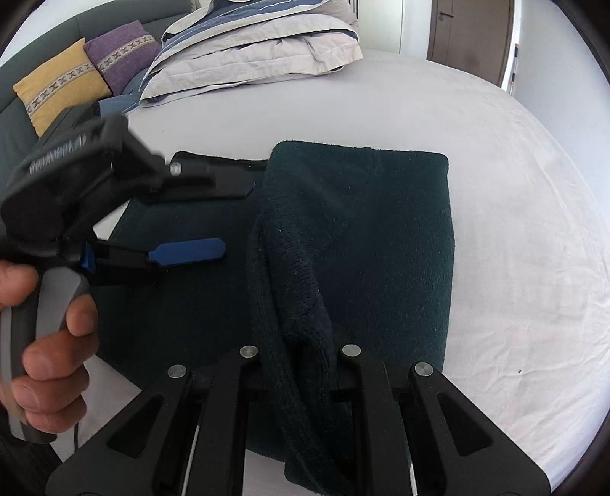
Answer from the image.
quick q: point [472, 297] under 0.087 m from the cam? Answer yes or no. No.
Is it point [209, 339] or point [484, 260] that's closer to the camera? point [209, 339]
What's the camera depth reading for point [176, 282]? I need it in m. 0.167
Point [238, 267] vs point [215, 81], which is nearer the lens? point [238, 267]
Judging from the image, how far is point [209, 339] from point [484, 260]? I need it in m. 0.254
Say the depth of point [316, 361]. I need it in m. 0.074
How far does point [176, 282] sit from point [316, 361]? I need it in m. 0.139
